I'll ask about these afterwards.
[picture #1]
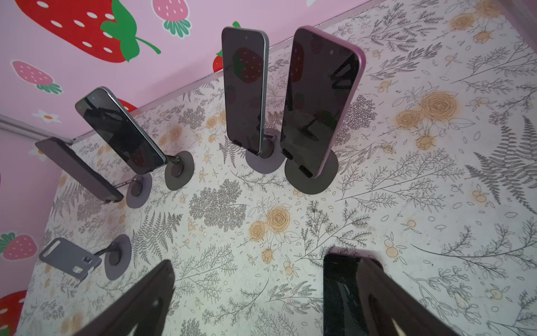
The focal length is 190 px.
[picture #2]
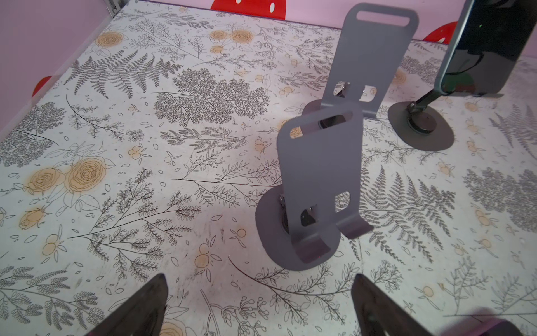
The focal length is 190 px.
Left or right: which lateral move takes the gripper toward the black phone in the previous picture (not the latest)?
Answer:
left
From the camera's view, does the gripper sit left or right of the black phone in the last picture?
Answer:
left
